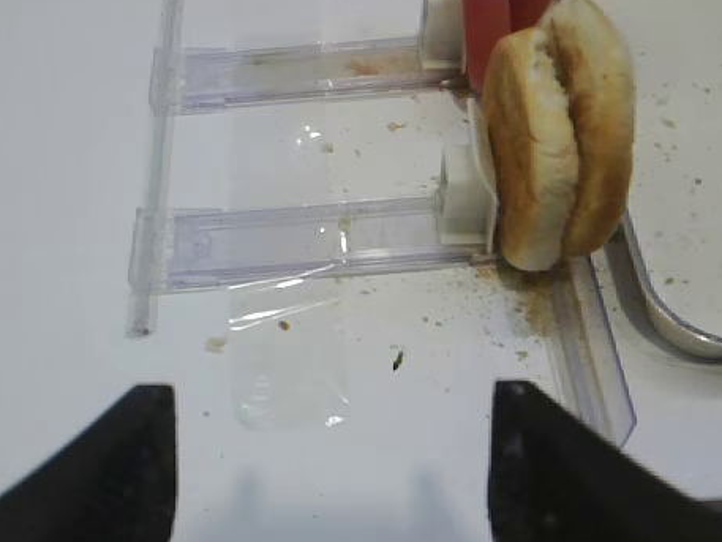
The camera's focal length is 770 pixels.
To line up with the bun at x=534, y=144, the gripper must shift right.
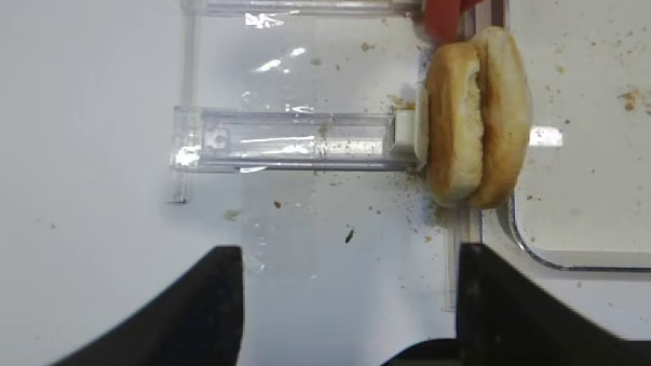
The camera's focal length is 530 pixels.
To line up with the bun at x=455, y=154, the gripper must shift right.
